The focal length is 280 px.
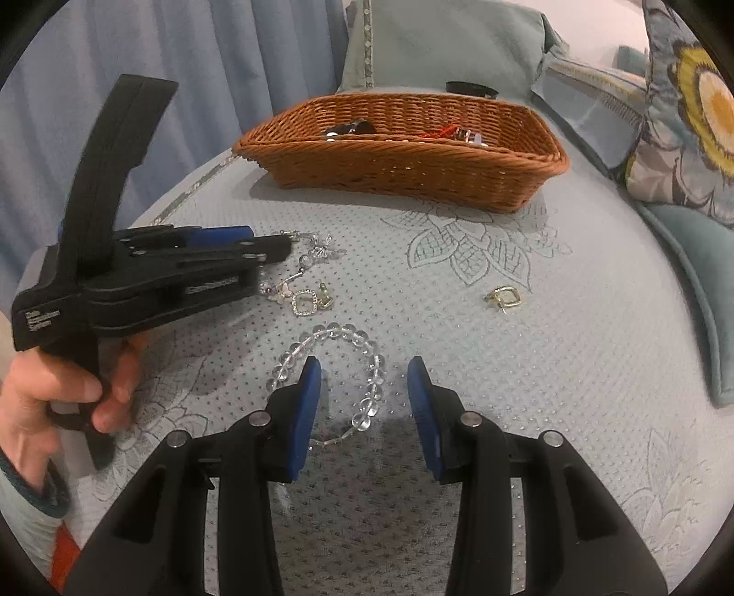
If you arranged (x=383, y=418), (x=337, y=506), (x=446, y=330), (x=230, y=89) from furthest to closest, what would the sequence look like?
1. (x=230, y=89)
2. (x=446, y=330)
3. (x=383, y=418)
4. (x=337, y=506)

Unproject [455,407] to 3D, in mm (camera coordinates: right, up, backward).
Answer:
(29, -36, -84)

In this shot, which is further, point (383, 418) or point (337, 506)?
point (383, 418)

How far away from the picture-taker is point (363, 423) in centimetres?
11.5

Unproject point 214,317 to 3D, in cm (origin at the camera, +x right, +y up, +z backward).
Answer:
(-9.8, -1.3, -16.4)

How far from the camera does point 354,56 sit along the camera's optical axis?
807 mm

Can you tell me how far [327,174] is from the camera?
8.97 inches

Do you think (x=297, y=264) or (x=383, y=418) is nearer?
(x=383, y=418)

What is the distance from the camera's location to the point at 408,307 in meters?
0.153

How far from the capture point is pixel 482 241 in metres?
0.183

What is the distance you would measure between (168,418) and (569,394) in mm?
217

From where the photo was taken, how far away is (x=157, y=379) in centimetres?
13.9

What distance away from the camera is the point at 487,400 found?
0.114 m

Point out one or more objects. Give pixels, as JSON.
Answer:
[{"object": "pale sleeve", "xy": [23, 500]}]

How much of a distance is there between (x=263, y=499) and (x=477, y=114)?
0.370 m

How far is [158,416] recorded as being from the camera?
0.122 meters

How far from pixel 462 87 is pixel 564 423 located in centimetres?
99.7

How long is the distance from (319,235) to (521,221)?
0.160m
